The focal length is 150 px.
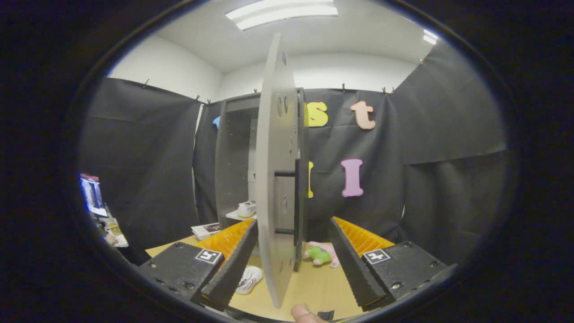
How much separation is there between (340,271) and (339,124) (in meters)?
1.098

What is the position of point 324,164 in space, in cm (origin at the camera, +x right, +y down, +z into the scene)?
(24.2, -2.5, 105.4)

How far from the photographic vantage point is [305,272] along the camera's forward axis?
20.81 inches

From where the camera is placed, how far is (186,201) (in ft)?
3.371

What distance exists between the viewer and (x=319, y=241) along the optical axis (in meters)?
1.026

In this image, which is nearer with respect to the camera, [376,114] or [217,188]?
[217,188]

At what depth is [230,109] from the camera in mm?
623

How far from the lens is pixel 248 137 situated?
2.860ft

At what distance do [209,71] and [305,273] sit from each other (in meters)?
2.643

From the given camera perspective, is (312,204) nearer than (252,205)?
No

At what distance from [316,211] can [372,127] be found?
0.840 metres

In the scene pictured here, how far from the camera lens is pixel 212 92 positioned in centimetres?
155.0

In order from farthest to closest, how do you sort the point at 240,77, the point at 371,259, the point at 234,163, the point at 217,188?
the point at 240,77, the point at 234,163, the point at 217,188, the point at 371,259

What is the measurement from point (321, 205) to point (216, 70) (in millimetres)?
2469

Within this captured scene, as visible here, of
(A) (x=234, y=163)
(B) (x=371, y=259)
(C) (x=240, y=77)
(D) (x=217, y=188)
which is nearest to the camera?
(B) (x=371, y=259)

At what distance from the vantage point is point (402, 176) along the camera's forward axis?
0.861 meters

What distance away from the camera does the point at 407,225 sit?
731 mm

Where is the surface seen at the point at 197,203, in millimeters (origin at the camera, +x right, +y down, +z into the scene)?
(-866, 382, 1123)

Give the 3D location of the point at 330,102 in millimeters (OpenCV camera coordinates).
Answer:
(315, -600, 1052)

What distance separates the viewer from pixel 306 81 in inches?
52.22

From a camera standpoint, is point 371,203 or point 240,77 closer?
point 371,203

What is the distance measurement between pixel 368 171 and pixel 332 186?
0.296m

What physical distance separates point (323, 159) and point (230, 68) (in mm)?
2179
